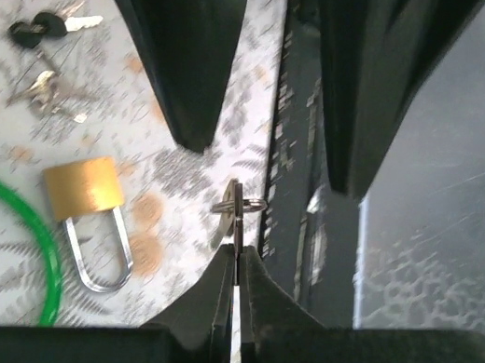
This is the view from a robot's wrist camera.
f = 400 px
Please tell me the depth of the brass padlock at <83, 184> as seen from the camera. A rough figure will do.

0.34 metres.

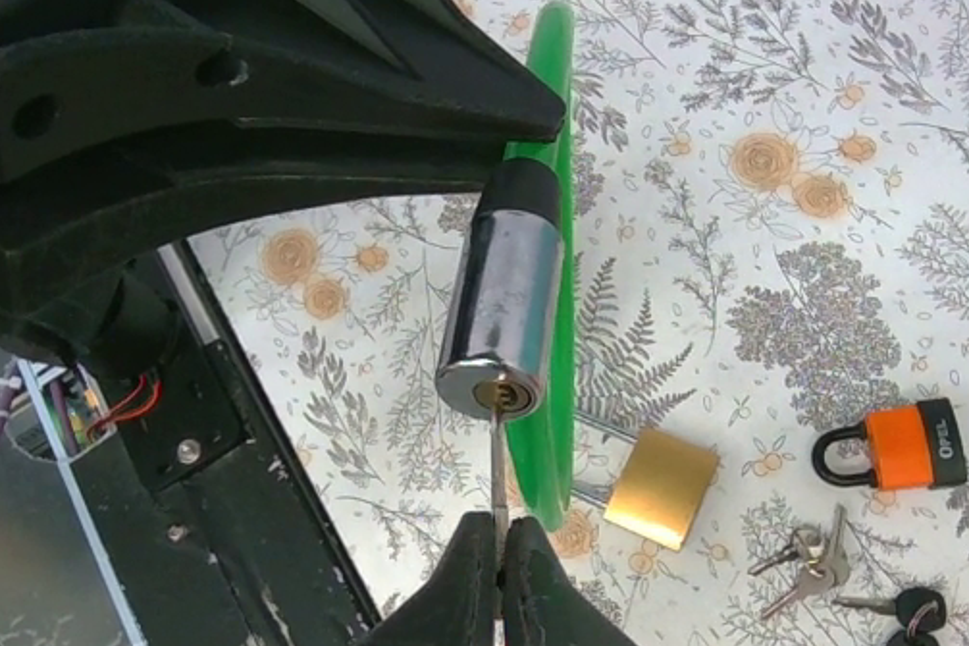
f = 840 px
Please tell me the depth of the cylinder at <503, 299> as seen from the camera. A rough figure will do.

0.16 metres.

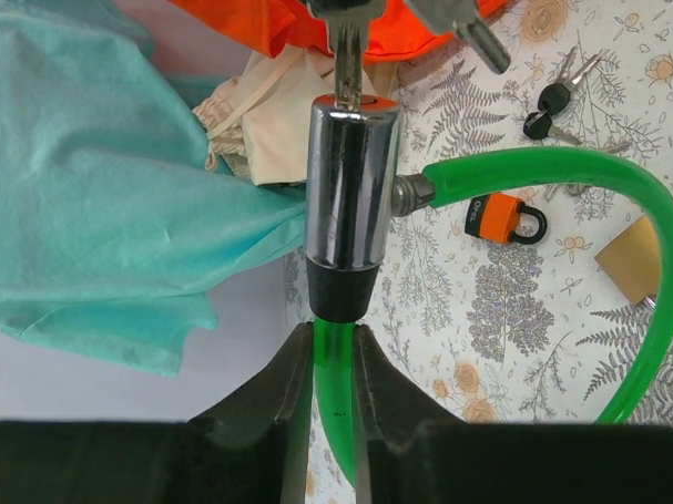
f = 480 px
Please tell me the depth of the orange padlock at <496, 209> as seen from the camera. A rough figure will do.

0.42 metres.

